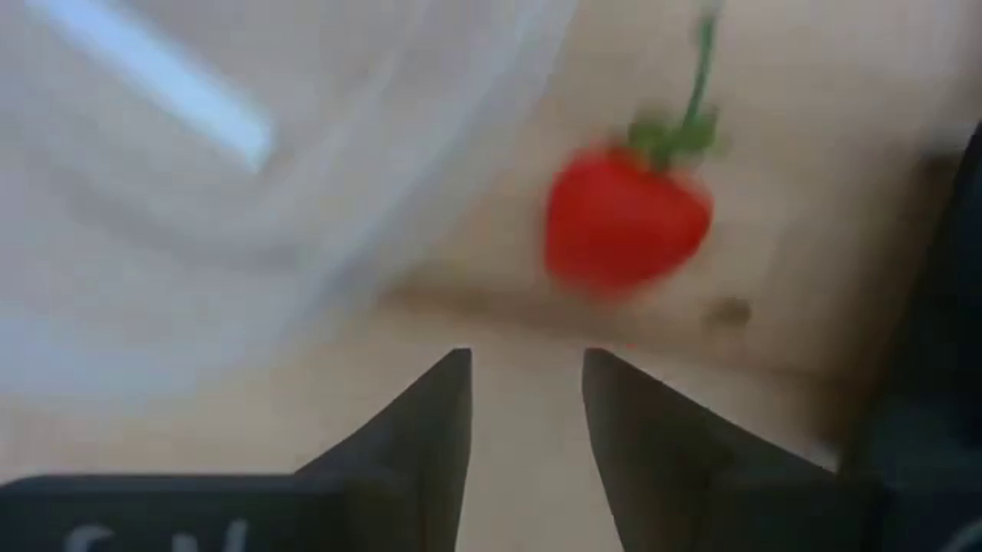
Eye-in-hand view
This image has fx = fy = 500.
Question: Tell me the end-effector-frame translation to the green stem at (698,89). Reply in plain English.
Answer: Travel 49 millimeters to the right, 56 millimeters up and 53 millimeters forward.

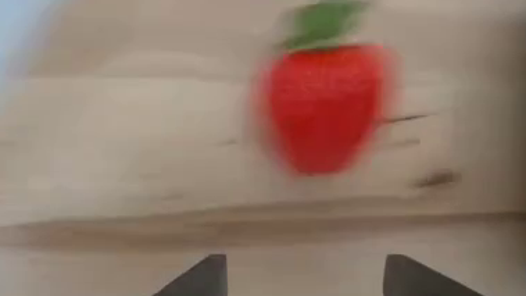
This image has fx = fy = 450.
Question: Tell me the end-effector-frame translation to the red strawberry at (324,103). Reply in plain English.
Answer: Travel 4 millimeters to the right, 35 millimeters up and 25 millimeters forward.

